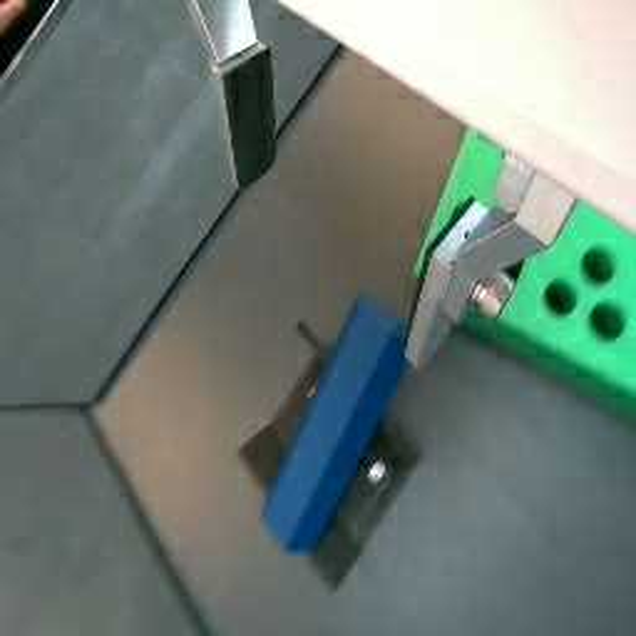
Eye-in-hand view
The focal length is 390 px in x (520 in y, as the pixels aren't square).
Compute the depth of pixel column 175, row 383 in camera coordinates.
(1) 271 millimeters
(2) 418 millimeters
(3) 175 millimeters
2
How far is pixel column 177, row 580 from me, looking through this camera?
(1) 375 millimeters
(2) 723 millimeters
1
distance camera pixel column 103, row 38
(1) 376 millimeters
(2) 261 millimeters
1
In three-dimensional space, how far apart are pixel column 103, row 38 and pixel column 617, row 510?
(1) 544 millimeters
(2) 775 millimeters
1
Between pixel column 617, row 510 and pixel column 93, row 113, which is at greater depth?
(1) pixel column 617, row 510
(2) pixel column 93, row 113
2
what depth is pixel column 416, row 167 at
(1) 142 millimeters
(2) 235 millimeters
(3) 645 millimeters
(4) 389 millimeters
4
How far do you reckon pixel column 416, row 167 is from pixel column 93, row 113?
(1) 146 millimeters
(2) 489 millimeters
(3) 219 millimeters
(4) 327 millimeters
4
